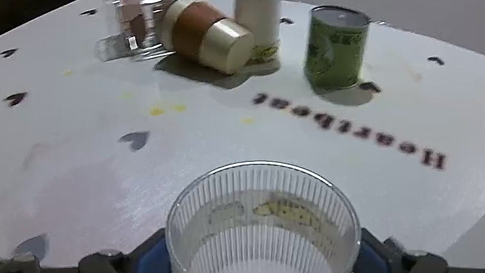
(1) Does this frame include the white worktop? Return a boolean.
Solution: True
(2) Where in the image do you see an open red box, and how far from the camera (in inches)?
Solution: Not visible
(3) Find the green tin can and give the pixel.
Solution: <337, 48>
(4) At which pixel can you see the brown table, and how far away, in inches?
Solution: No brown table in view
